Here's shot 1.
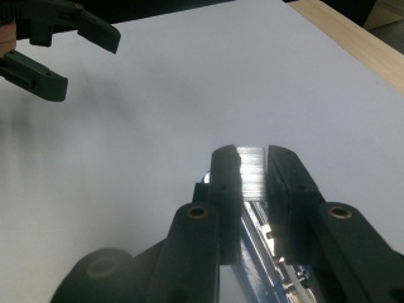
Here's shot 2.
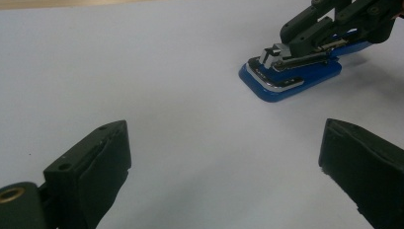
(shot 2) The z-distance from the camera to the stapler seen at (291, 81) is 22.1 centimetres.
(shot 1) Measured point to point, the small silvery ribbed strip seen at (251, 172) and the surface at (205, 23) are 39.6 centimetres apart.
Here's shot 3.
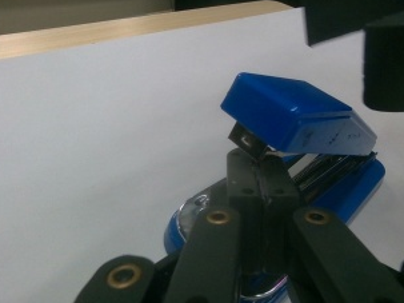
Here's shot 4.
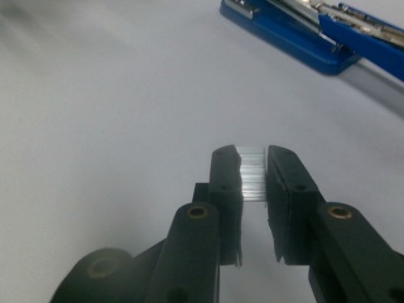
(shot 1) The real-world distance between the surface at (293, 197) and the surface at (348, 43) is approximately 42.6 centimetres.
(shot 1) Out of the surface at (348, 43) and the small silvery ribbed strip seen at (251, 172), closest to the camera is the small silvery ribbed strip seen at (251, 172).
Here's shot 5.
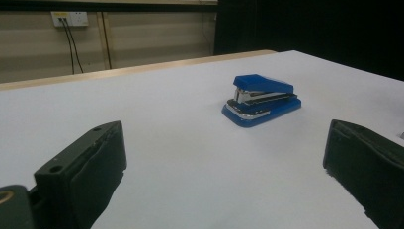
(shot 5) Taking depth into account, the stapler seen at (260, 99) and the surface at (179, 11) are 136.7 centimetres apart.
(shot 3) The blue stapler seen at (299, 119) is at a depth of 7.4 centimetres.
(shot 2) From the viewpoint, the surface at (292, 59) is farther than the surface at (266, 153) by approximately 4.8 centimetres.
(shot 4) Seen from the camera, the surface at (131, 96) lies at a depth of 20.6 centimetres.
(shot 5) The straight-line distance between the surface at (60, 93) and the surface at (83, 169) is 34.5 centimetres.
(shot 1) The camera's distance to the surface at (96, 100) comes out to 32.9 centimetres.
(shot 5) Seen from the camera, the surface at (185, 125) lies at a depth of 28.9 centimetres.
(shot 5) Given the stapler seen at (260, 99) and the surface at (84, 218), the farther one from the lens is the stapler seen at (260, 99).
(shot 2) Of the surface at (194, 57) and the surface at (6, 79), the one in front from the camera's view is the surface at (6, 79).
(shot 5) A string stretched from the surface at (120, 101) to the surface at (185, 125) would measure 11.6 centimetres.
